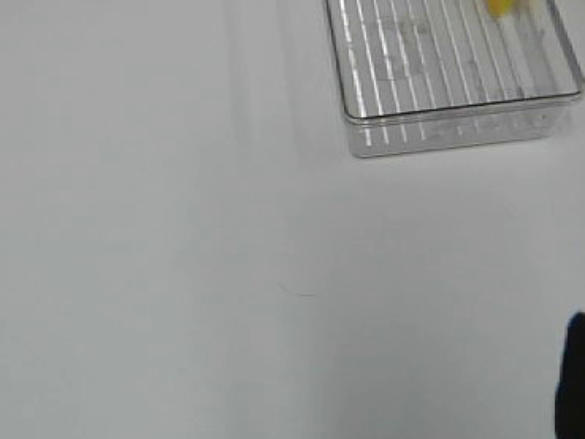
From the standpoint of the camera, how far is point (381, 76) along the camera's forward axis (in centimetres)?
50.2

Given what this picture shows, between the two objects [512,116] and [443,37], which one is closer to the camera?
[512,116]

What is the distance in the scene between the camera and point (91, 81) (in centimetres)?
50.9

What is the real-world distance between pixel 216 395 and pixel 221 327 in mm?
37

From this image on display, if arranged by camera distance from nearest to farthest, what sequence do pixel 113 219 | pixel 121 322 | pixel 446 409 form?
pixel 446 409, pixel 121 322, pixel 113 219

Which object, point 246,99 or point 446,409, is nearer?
point 446,409

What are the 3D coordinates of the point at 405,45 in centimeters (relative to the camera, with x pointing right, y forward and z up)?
(7.4, 51.3, 11.5)

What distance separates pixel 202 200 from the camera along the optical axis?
0.47 meters

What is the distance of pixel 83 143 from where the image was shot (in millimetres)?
488

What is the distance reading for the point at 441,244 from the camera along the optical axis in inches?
17.68

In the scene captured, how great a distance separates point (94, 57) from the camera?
20.38 inches

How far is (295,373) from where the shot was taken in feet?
1.37

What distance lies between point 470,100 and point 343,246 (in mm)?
128

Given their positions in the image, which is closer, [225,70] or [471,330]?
[471,330]

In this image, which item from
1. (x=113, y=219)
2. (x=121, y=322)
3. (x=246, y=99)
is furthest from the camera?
(x=246, y=99)

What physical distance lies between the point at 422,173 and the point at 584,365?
0.36 metres

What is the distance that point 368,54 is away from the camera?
51.0 cm

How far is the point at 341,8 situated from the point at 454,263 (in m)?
0.20

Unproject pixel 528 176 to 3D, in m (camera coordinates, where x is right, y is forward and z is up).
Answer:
(0.137, 0.467, 0.025)

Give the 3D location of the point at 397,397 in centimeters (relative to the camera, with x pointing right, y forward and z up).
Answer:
(5.3, 41.1, -9.0)

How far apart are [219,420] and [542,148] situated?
0.24 meters

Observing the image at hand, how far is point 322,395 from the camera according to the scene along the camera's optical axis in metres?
0.41

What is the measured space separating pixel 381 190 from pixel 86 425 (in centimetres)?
20.9
